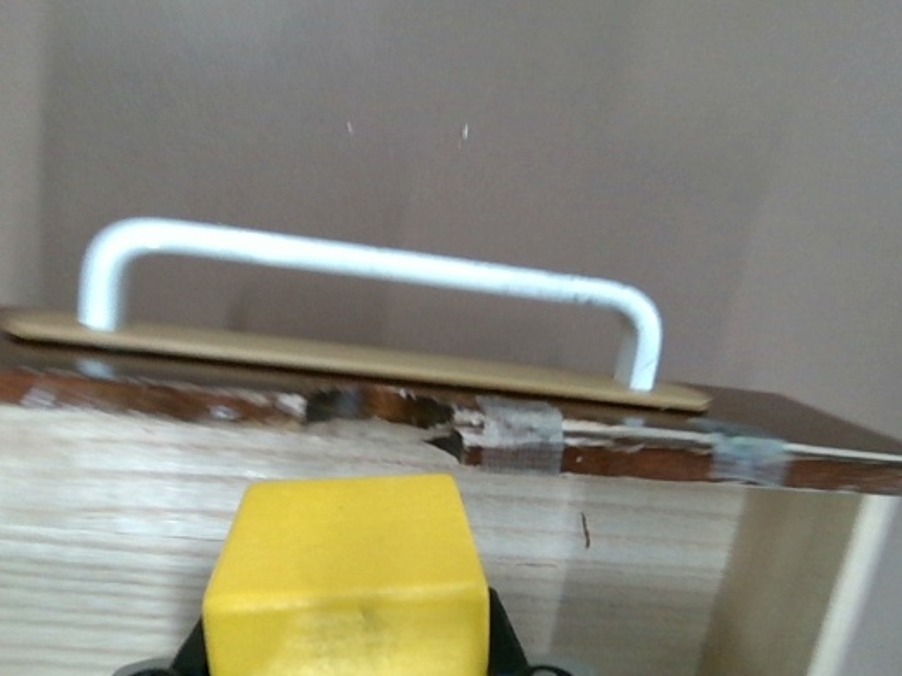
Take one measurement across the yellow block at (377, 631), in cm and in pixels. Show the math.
Actual span ≈ 5.0 cm
Opposite edges: (206, 631), (487, 631)
Apparent span = 487 − 206 = 281 px
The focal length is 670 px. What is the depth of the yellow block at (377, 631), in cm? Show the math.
Distance from the camera = focal length × actual span / apparent span = 670 × 5.0 / 281 = 11.9 cm
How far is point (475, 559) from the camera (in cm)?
12.5
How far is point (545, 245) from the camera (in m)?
0.336
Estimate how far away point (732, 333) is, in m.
0.361
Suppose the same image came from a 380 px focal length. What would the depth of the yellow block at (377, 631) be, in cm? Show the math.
Distance from the camera = focal length × actual span / apparent span = 380 × 5.0 / 281 = 6.8 cm
